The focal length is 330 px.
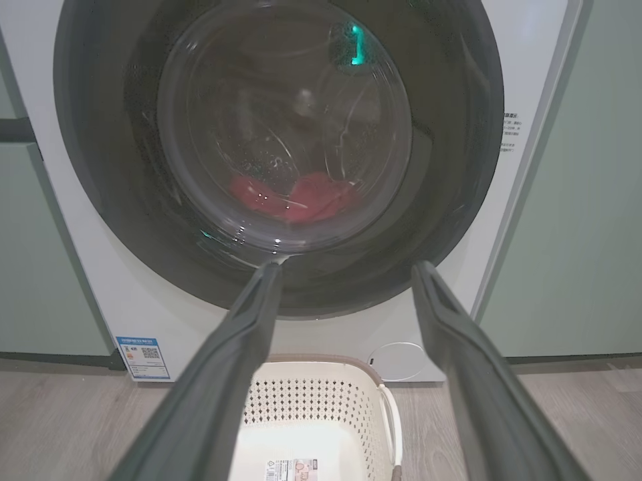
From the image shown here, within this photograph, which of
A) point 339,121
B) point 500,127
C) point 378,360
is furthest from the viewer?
point 378,360

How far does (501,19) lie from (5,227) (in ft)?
2.37

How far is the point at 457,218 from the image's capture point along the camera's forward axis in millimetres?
412

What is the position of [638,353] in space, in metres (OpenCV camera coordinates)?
(0.726, 0.259, 0.642)

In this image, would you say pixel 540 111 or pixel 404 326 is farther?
pixel 404 326

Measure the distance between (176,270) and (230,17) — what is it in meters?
0.33

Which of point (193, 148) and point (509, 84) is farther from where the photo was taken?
point (193, 148)

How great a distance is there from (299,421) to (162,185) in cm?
46.2

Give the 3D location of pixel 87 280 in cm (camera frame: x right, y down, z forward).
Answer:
(-37.3, 6.6, 55.3)

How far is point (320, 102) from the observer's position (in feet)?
1.48

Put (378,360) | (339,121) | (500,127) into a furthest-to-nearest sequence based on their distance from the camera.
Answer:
(378,360) → (339,121) → (500,127)

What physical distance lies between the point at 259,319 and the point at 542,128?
48.1 cm

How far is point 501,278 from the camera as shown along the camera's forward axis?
0.53 meters

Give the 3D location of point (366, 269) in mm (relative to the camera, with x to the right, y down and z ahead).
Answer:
(65, 42, 466)

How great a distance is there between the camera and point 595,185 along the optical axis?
444 mm

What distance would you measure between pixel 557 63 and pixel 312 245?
40.0cm

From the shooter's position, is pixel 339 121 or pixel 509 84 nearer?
pixel 509 84

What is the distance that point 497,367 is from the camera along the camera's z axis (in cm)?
6.2

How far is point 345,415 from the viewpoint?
0.58 meters

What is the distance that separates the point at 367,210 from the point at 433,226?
0.340 feet

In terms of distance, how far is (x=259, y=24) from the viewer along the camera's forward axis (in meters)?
0.39

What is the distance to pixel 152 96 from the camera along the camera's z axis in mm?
402

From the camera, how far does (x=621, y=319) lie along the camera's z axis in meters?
0.58
